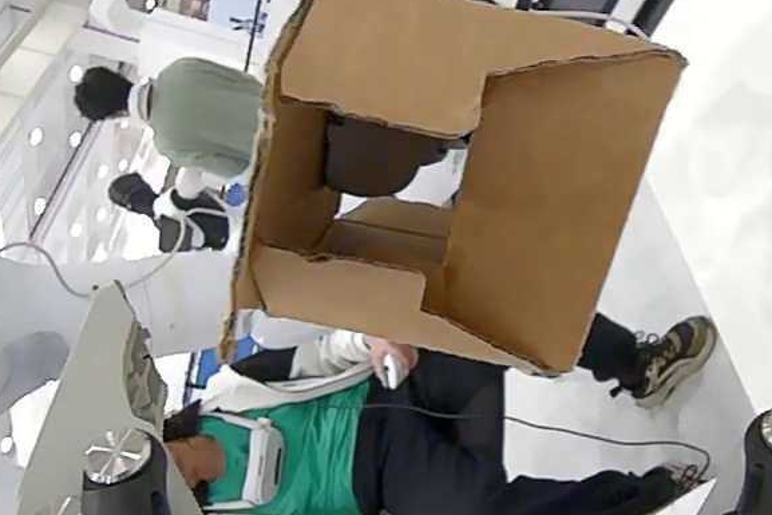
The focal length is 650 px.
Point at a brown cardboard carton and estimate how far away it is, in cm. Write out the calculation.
Position in the image: (554, 103)
Endpoints: (418, 345), (487, 5)
Size in pixels = √((487 - 418)² + (345 - 5)²) = 347 px
Actual size ≈ 8.0 cm
Depth = focal length × actual size / size in pixels = 650 × 8.0 / 347 = 15.0 cm
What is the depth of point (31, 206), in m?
4.649
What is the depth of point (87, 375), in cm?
10.2
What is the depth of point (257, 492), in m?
1.171
